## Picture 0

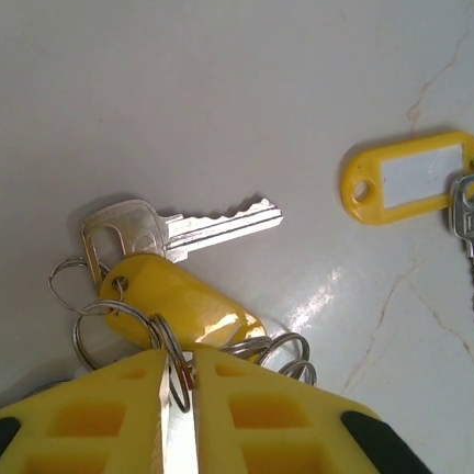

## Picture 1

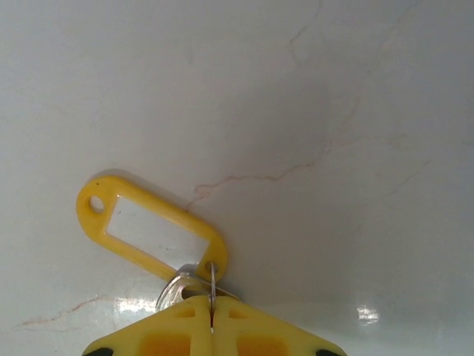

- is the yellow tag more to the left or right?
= left
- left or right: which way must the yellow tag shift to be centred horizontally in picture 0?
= left
